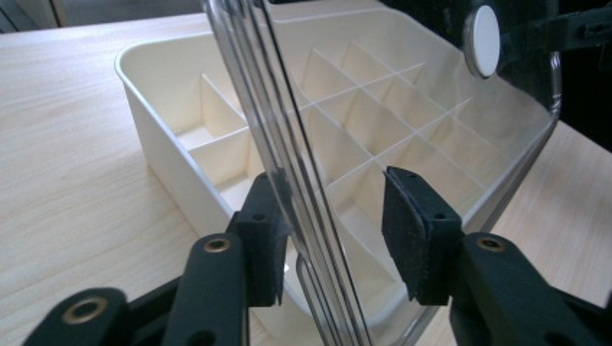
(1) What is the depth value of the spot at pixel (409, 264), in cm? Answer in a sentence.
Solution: The spot at pixel (409, 264) has a depth from the camera of 7.9 cm.
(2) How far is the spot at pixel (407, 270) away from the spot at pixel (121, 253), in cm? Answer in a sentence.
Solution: The spot at pixel (407, 270) and the spot at pixel (121, 253) are 16.7 cm apart.
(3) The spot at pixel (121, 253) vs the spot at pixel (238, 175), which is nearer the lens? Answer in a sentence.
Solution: Between the spot at pixel (121, 253) and the spot at pixel (238, 175), the one that comes first in depth is the spot at pixel (121, 253).
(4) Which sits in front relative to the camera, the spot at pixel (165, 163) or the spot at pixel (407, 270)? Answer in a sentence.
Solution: Comparing the spot at pixel (165, 163) with the spot at pixel (407, 270), the nearer to the camera is the spot at pixel (407, 270).
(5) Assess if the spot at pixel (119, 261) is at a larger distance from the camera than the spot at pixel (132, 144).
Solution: no
